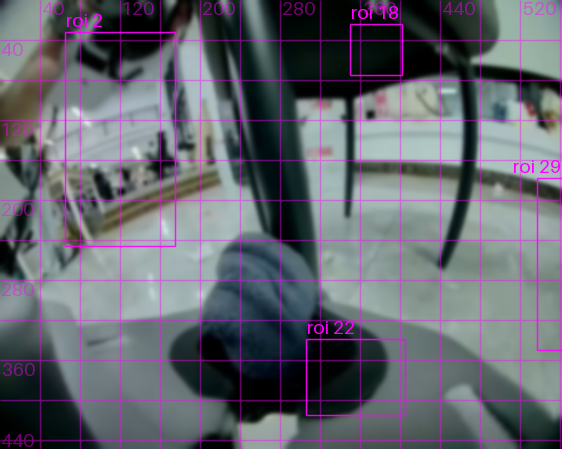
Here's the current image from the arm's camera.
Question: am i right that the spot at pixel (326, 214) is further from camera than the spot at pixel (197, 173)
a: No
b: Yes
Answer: a

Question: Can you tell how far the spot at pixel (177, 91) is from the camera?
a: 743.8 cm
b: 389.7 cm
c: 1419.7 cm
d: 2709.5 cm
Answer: b

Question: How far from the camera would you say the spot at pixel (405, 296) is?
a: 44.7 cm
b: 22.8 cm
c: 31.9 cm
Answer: b

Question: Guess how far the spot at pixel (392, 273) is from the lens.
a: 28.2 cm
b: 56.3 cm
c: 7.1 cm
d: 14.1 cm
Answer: a

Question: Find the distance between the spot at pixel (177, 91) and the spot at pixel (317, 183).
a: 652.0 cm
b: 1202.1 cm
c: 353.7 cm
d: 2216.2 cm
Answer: a

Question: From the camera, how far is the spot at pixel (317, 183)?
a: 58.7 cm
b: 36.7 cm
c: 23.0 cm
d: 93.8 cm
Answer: d

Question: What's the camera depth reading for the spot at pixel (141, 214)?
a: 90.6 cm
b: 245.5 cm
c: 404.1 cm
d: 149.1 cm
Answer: d

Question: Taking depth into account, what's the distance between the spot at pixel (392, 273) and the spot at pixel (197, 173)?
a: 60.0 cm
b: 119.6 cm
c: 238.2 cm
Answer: c

